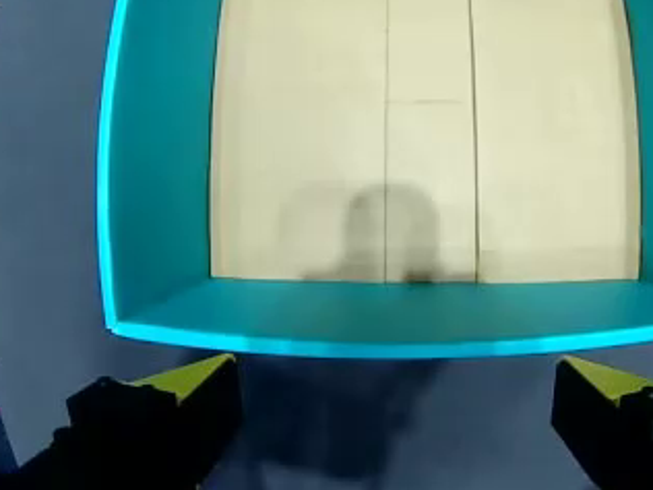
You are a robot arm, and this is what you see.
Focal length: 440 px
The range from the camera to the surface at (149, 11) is 231 mm.
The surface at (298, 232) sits 335 mm from the camera.
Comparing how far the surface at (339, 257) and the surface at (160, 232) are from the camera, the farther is the surface at (339, 257).
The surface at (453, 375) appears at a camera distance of 335 mm.
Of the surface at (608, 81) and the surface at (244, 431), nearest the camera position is the surface at (608, 81).
